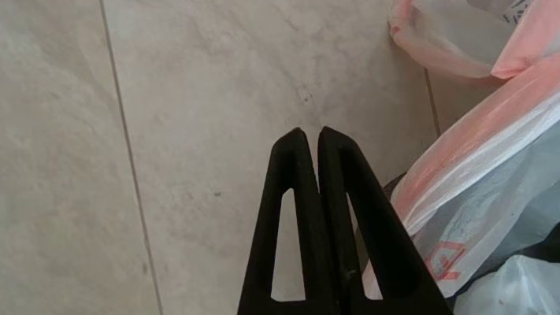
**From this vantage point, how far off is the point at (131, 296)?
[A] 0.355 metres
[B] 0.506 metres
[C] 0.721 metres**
[B] 0.506 metres

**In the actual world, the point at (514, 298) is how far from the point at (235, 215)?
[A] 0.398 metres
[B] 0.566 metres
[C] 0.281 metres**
[C] 0.281 metres

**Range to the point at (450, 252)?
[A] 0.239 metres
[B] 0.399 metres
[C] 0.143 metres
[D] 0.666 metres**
[A] 0.239 metres

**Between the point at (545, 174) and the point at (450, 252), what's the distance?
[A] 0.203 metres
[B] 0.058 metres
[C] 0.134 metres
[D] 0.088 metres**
[B] 0.058 metres

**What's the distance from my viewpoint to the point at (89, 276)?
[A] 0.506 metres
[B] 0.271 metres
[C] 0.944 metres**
[A] 0.506 metres

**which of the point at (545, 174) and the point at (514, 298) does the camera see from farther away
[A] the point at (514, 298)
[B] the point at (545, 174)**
[A] the point at (514, 298)

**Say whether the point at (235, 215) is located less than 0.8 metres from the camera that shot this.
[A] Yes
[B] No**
[A] Yes

